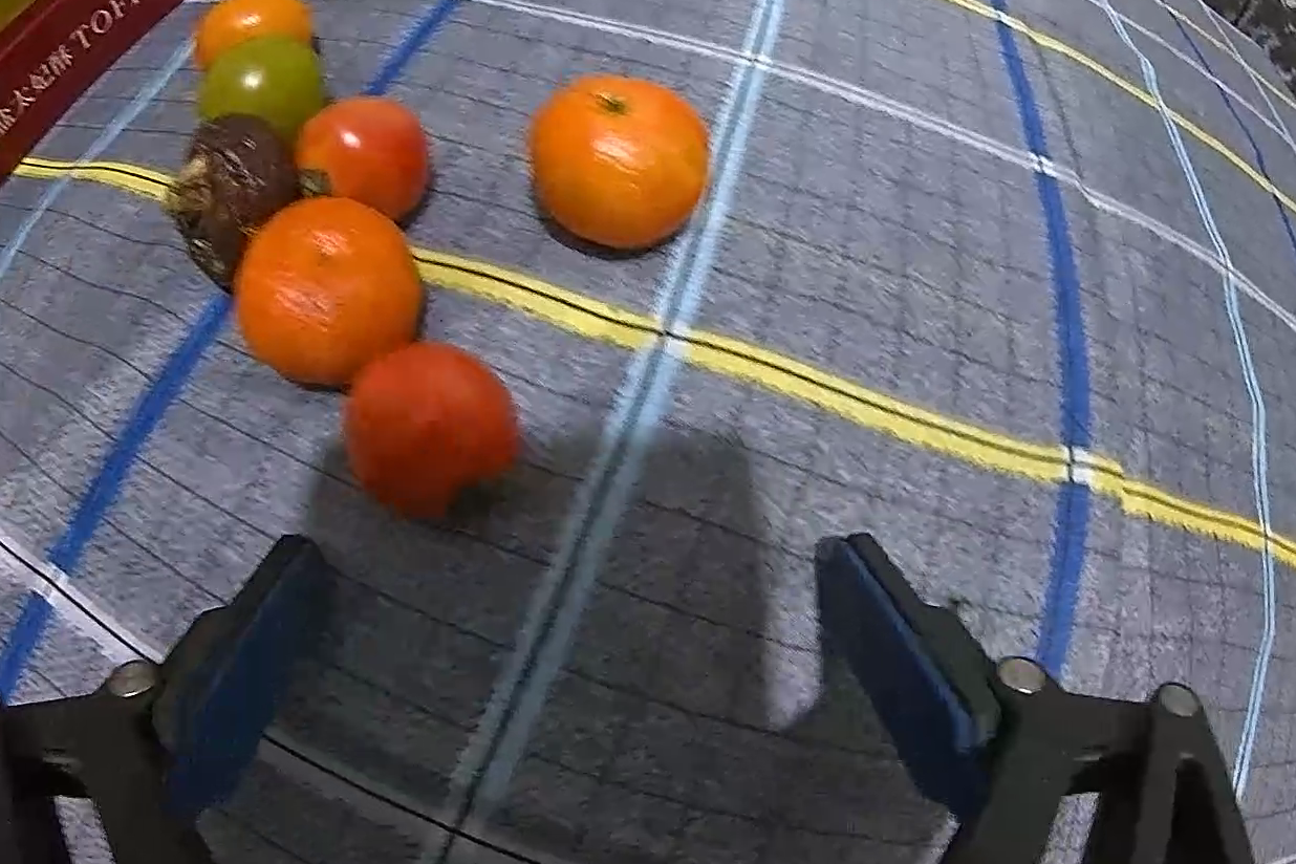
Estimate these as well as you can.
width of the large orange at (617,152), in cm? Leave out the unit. 3.8
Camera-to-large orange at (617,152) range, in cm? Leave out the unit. 12.5
